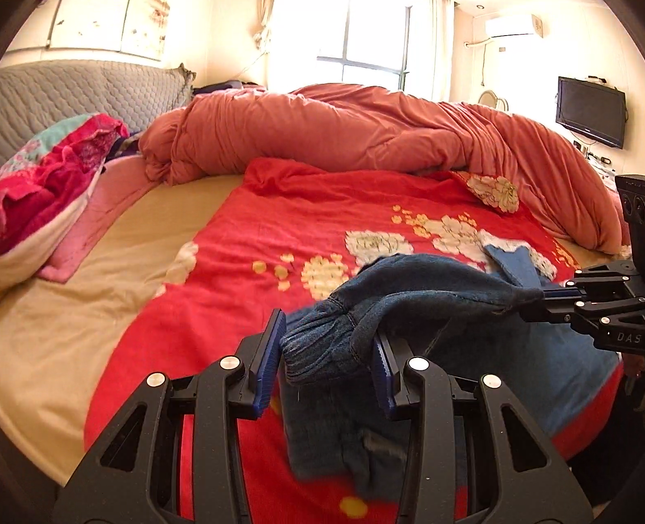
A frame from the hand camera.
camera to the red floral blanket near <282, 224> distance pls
40.5 centimeters.
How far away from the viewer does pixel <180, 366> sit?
17.1 centimeters.
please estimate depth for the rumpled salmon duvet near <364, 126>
58.7 centimeters.
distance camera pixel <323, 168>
59.7 centimeters.
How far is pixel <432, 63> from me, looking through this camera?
214.9 centimeters.
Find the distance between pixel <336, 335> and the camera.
10.9 centimeters.
